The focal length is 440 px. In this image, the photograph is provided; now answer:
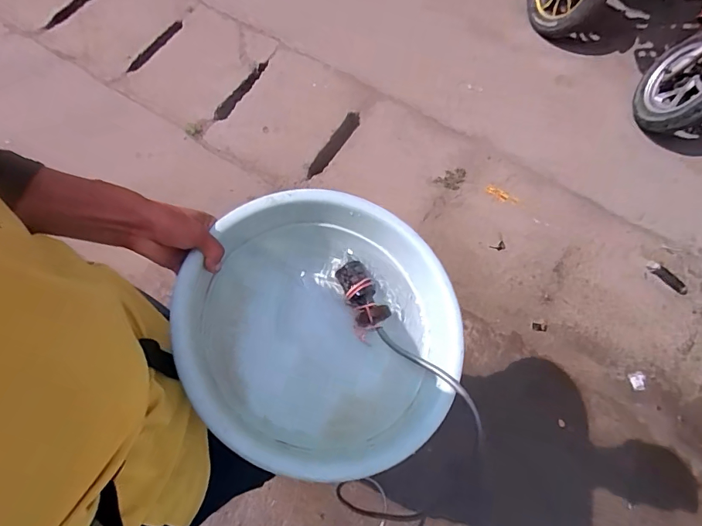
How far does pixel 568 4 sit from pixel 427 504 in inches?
76.24

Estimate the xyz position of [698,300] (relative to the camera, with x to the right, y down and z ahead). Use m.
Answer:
(1.168, 0.126, 1.481)

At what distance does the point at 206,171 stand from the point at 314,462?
1382 mm

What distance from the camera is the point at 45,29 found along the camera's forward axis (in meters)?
1.83

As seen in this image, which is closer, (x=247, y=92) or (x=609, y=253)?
(x=609, y=253)

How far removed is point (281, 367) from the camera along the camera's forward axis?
2.169 feet

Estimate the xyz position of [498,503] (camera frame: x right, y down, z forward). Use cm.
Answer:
(42.1, 68.6, 126.0)

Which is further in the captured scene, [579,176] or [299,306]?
[579,176]

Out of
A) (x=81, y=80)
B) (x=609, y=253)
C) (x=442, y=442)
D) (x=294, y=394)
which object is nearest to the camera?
(x=294, y=394)

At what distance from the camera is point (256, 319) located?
660 mm

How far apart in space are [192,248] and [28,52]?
187.1 centimetres

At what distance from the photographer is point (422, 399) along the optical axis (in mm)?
584

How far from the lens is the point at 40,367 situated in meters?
0.27

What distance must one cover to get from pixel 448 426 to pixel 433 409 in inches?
35.57

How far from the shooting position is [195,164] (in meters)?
1.66

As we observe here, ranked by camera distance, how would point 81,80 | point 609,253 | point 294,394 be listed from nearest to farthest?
1. point 294,394
2. point 609,253
3. point 81,80

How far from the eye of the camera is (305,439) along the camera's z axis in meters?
0.56

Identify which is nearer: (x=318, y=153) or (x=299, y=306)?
(x=299, y=306)

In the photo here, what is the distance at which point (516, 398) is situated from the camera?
1.39m

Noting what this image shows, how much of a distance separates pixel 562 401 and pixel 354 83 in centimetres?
139.0

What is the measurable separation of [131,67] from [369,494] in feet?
5.94

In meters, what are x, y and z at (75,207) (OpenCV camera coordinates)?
(-0.295, -0.059, 0.471)

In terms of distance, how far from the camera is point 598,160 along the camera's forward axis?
6.000 ft
